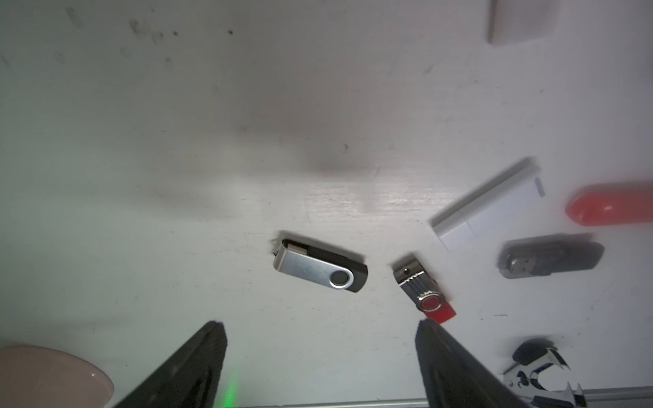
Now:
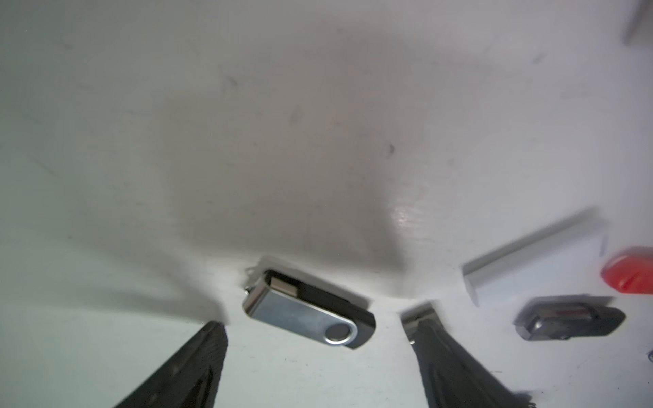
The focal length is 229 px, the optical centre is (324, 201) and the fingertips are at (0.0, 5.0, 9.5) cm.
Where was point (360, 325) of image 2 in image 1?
[355, 272]
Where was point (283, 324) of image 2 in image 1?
[301, 275]
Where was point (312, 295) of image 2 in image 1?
[317, 253]
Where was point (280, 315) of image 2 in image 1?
[297, 268]
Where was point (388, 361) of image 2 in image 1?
[394, 307]
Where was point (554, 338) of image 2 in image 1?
[536, 274]
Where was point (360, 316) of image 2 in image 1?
[355, 266]
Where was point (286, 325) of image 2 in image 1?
[302, 275]
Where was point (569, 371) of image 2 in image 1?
[584, 313]
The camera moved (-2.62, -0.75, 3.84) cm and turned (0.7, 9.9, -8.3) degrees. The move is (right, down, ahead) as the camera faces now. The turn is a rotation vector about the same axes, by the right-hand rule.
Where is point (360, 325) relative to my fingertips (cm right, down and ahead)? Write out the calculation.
Match in image 1: (355, 272)
Lens distortion: small
With the camera's turn undone = (355, 272) rotated by (-0.7, -9.9, 8.3) degrees = (305, 276)
Parallax in x = 305 - 360 = -55 px
Pixels from centre = 305 - 324 = -19 px
Depth = (focal length × move right - pixels from centre × move ahead) / parallax = (229 × (-2.62) - (-19) × 3.84) / (-55) = (-599.98 - (-72.96)) / (-55) = -527.02 / (-55) = 9.6 cm
Right of the camera ≈ 1.5 cm
Down from the camera ≈ 4.9 cm
From the fingertips = (right, down, depth) - fingertips = (1.5, 4.9, 9.6) - (0.0, 5.0, 9.5) = (1.5, -0.1, 0.1) cm
Between the fingers? yes
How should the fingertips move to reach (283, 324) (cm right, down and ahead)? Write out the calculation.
Match in image 1: (301, 275)
Lens distortion: small
With the camera's turn undone = (301, 275) rotated by (-0.7, -9.9, 8.3) degrees = (249, 274)
Parallax in y = 274 - 324 = -50 px
Pixels from centre = 274 - 201 = 73 px
Depth = (focal length × move down - pixels from centre × move ahead) / parallax = (229 × (-0.75) - 73 × 3.84) / (-50) = (-171.75 - 280.32) / (-50) = -452.07 / (-50) = 9.0 cm
Right of the camera ≈ -1.6 cm
Down from the camera ≈ 4.6 cm
From the fingertips = (right, down, depth) - fingertips = (-1.6, 4.6, 9.0) - (0.0, 5.0, 9.5) = (-1.6, -0.4, -0.5) cm
Between the fingers? yes
